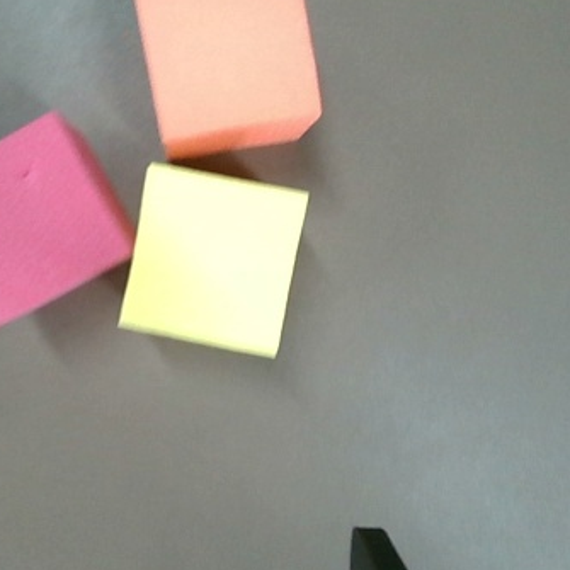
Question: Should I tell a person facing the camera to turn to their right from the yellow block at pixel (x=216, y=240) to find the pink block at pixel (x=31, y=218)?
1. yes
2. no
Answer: 1

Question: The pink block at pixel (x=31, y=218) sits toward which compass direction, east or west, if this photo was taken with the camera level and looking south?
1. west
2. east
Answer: 2

